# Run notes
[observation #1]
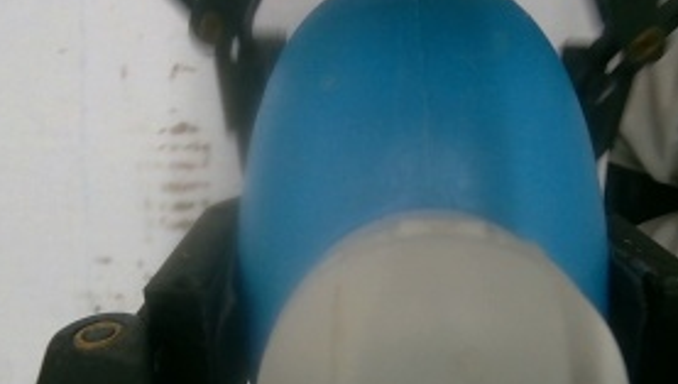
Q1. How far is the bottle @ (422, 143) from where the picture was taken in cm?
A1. ~7.1cm

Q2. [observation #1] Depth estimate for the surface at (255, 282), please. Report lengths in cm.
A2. ~7.8cm

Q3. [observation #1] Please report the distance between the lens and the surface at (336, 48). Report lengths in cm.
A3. ~8.2cm

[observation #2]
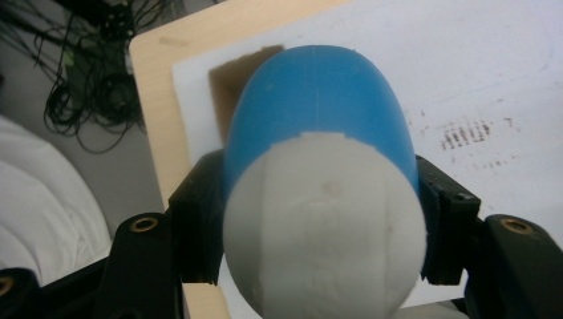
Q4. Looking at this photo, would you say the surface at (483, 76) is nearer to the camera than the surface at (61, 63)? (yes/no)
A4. yes

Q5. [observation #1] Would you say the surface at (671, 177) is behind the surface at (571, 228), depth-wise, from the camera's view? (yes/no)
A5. yes

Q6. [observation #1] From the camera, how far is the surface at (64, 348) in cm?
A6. ~6.9cm

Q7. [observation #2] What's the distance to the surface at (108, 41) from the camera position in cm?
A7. ~126.7cm

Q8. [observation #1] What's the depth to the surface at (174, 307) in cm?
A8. ~7.1cm

